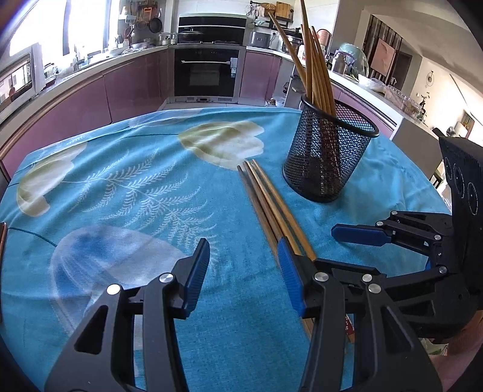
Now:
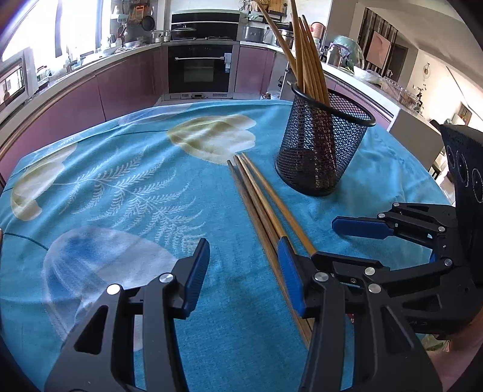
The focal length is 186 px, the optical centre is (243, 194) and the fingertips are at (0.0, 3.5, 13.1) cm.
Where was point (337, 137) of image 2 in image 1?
[342, 147]
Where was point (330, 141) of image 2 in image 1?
[336, 150]
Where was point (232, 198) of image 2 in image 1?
[242, 202]
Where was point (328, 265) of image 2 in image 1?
[328, 269]
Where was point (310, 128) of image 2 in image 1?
[317, 138]
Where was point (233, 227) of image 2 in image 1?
[243, 230]
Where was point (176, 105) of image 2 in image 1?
[185, 109]
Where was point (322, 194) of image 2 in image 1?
[327, 200]
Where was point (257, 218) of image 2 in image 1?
[265, 222]
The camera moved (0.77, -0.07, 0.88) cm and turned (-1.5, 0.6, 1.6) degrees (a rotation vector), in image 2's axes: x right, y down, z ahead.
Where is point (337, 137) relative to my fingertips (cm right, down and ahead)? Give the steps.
Same point in image 1: (342, 147)
Lens distortion: too large to triangulate
Depth by eye ≈ 14.2 cm
Right of the camera ≈ 8.2 cm
Down from the camera ≈ -5.0 cm
From the fingertips = (right, down, depth) - fingertips = (8.2, -5.0, 14.2) - (0.0, 3.5, 13.1) = (8.2, -8.5, 1.1) cm
Between the fingers? no
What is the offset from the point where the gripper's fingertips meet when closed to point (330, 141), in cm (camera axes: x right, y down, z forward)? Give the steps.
Same point in image 1: (336, 150)
Lens distortion: too large to triangulate
Depth by eye ≈ 14.7 cm
Right of the camera ≈ 7.7 cm
Down from the camera ≈ -4.7 cm
From the fingertips = (right, down, depth) - fingertips = (7.7, -4.7, 14.7) - (0.0, 3.5, 13.1) = (7.7, -8.2, 1.6) cm
Between the fingers? no
